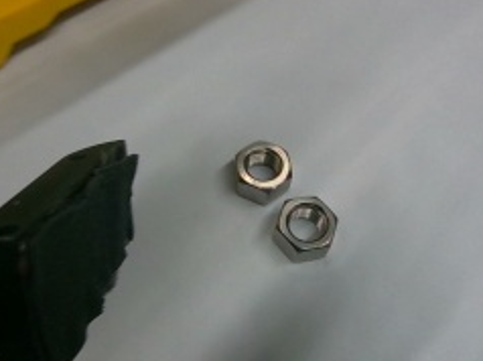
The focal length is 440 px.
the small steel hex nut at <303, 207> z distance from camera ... 17 centimeters.
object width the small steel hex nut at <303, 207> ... 2 centimeters.
